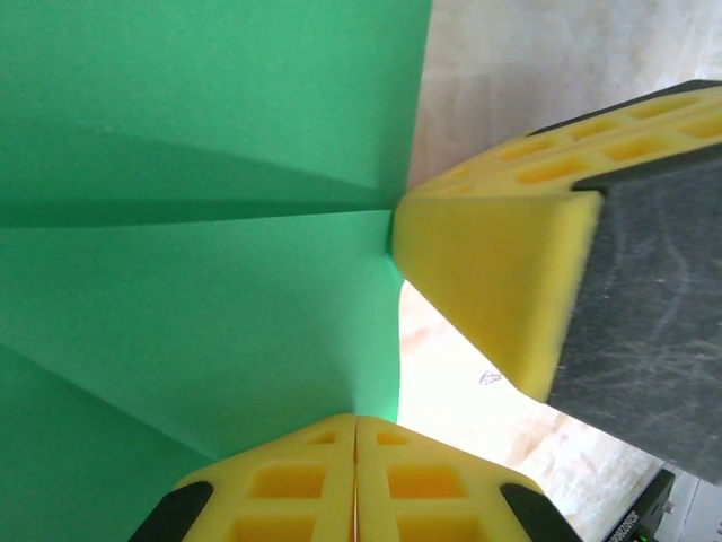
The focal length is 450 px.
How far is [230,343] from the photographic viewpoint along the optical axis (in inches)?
3.21

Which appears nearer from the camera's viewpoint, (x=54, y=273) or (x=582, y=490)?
(x=54, y=273)

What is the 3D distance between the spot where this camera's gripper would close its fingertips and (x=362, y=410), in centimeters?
1.4

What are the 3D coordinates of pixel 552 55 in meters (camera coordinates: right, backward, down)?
(0.054, -0.119, -0.059)

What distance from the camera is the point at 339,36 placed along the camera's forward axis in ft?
0.255

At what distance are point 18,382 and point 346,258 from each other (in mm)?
58

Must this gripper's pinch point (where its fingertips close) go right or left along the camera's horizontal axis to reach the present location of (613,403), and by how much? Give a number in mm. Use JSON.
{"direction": "right", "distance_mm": 34}

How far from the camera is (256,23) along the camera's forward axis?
6.8cm

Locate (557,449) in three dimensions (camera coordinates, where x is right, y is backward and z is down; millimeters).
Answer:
(97, -209, 83)

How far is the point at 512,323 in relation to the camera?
0.062 m

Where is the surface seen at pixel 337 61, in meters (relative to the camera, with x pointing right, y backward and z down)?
(-0.003, -0.079, -0.038)

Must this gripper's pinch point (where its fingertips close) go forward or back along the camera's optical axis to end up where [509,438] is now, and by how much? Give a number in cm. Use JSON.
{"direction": "forward", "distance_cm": 7.7}

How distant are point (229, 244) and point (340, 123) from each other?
0.100ft

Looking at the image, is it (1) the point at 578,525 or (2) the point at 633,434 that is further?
(1) the point at 578,525

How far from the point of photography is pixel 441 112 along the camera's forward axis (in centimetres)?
9.9

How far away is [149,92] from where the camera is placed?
6.2cm

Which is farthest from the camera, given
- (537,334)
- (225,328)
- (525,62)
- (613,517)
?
(613,517)

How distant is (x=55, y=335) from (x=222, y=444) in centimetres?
3.8

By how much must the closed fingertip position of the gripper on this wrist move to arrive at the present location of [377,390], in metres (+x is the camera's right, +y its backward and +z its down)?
(0.005, -0.016, -0.006)

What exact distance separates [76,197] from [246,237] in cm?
2.6

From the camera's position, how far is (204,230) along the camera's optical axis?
0.238ft

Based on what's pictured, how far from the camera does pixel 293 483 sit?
0.073 m

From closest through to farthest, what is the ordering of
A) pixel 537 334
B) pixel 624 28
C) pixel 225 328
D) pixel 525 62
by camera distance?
1. pixel 537 334
2. pixel 225 328
3. pixel 525 62
4. pixel 624 28

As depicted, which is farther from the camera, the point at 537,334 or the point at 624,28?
the point at 624,28

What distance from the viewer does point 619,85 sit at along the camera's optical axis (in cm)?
14.7
